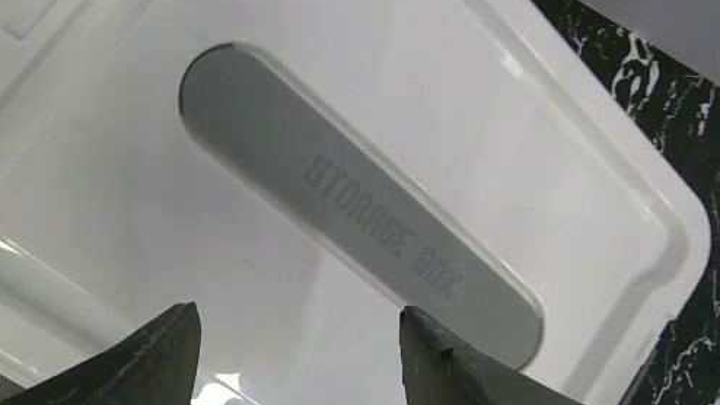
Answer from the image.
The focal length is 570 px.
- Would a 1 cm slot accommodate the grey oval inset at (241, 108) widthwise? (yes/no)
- no
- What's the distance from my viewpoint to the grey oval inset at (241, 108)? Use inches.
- It's roughly 7.0 in from the lens.
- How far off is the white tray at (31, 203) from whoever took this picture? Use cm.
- Depth: 16.3 cm.
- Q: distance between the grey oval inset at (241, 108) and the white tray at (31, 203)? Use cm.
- I'd say 6.8 cm.
